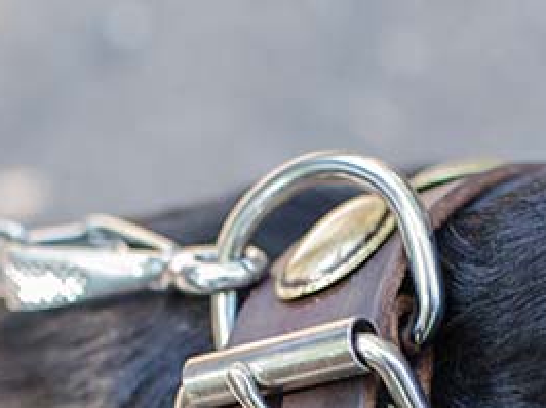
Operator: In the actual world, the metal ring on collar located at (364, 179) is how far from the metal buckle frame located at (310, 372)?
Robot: about 4.9 centimetres
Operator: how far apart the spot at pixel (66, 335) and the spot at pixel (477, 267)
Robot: about 15.0 centimetres
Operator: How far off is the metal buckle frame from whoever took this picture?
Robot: about 54.8 centimetres
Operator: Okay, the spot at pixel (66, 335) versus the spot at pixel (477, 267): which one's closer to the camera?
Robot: the spot at pixel (477, 267)
